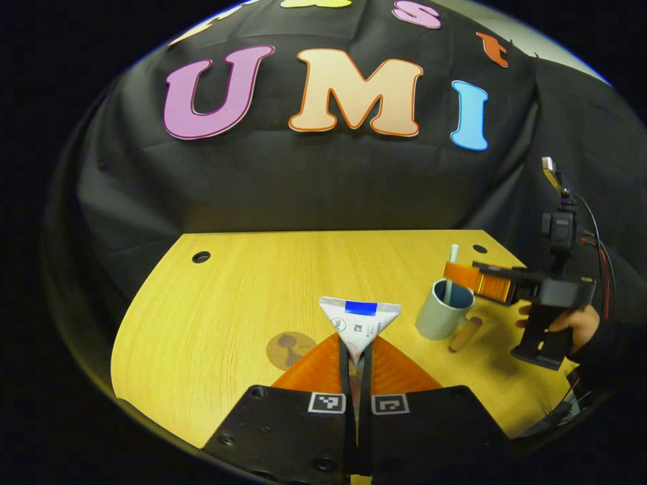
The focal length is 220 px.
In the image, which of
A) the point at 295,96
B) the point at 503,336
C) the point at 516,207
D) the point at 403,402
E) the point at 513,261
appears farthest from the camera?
the point at 516,207

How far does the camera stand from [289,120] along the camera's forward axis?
439 mm

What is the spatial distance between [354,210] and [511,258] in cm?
57.8

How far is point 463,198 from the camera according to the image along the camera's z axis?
62.9 cm

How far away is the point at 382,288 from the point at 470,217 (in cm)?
56.0

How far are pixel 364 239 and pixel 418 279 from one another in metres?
0.223

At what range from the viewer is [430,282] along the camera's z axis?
44.9cm

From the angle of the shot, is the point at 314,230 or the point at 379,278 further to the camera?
the point at 314,230

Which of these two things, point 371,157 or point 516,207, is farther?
point 516,207

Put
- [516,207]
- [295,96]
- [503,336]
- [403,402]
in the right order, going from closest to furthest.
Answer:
1. [403,402]
2. [503,336]
3. [295,96]
4. [516,207]

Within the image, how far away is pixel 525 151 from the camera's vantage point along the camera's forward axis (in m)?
0.497

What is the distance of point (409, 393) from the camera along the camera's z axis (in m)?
0.061

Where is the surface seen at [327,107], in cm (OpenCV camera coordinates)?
(-0.7, -37.1, 42.9)

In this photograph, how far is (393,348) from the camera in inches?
4.33

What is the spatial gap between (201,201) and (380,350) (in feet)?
1.968

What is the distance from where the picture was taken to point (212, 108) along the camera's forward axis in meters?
0.374

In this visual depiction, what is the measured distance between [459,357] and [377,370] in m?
0.289

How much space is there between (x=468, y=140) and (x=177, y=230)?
96.8 centimetres

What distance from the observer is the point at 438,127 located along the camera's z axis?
474 mm

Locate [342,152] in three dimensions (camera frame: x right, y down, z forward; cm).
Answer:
(4.2, -26.4, 51.3)

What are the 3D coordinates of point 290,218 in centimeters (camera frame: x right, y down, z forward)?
(-9.7, -7.8, 61.5)

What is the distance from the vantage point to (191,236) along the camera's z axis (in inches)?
23.60

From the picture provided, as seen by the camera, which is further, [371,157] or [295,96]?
[371,157]
